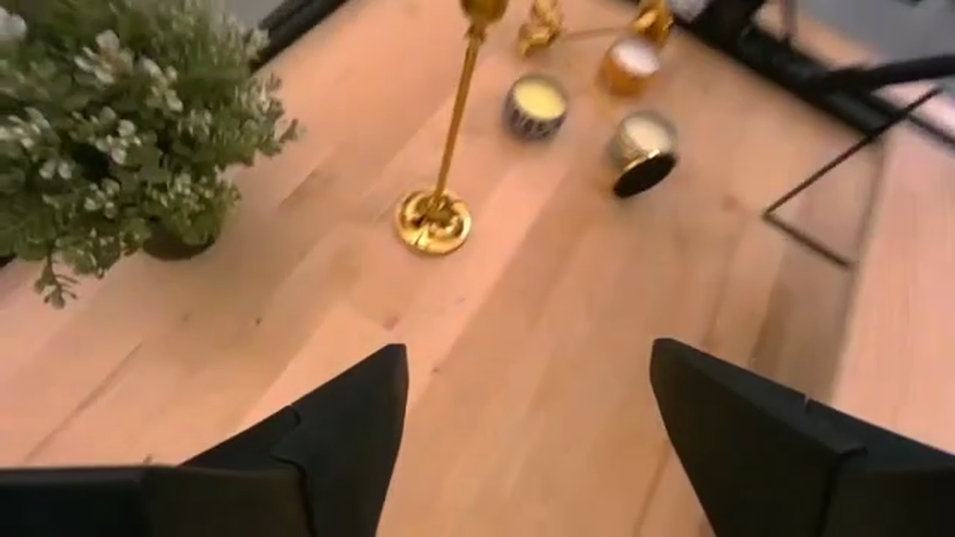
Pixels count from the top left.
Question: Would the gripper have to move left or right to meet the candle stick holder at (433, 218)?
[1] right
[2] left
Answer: 2

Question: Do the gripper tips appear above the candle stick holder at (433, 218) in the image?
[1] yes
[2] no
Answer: 2

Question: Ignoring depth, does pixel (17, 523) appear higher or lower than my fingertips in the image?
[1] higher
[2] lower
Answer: 2

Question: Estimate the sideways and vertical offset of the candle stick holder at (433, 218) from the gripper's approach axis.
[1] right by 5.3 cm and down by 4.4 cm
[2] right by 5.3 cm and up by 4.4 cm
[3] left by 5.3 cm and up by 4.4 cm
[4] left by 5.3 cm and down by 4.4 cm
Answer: 4

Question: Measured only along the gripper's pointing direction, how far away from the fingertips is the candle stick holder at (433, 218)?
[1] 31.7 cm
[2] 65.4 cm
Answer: 1

